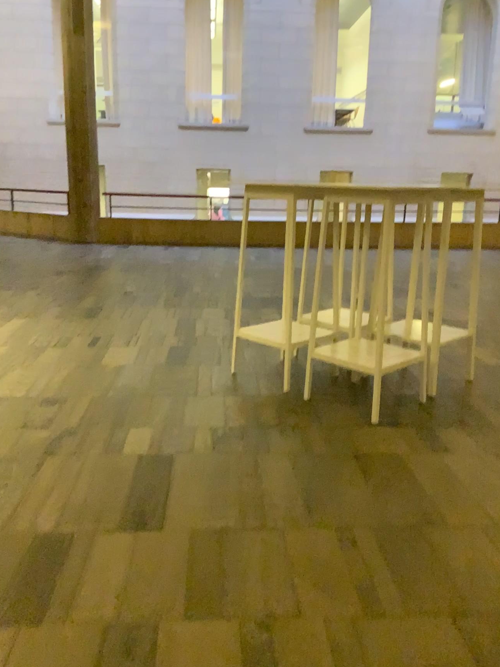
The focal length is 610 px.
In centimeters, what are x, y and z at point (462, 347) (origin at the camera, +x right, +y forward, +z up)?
(149, 430, -10)

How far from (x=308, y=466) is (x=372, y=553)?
0.63 m

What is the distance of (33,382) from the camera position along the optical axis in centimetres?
353

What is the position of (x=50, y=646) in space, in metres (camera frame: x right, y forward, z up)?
(-0.51, 1.60, -0.81)

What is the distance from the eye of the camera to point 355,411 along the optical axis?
10.6 feet

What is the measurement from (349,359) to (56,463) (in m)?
1.71

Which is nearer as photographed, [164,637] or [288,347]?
[164,637]

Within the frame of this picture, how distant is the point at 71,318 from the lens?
16.2 feet

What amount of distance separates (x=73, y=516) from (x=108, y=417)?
90 centimetres

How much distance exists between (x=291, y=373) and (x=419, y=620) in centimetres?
216

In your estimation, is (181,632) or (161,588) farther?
(161,588)

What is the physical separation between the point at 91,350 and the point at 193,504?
6.91 feet

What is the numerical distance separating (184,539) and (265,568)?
30 centimetres

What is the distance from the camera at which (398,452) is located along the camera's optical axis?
2.74 meters

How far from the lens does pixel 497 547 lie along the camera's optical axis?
203 cm

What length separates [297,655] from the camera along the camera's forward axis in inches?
62.4

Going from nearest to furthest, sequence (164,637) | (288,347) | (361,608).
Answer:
1. (164,637)
2. (361,608)
3. (288,347)

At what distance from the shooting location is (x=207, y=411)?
3.16m

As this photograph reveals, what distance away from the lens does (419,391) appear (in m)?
3.47

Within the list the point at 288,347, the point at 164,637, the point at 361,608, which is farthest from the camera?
the point at 288,347

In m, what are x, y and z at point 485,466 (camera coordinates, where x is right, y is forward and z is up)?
(0.99, 2.59, -0.56)

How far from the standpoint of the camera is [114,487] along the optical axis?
2.39 meters
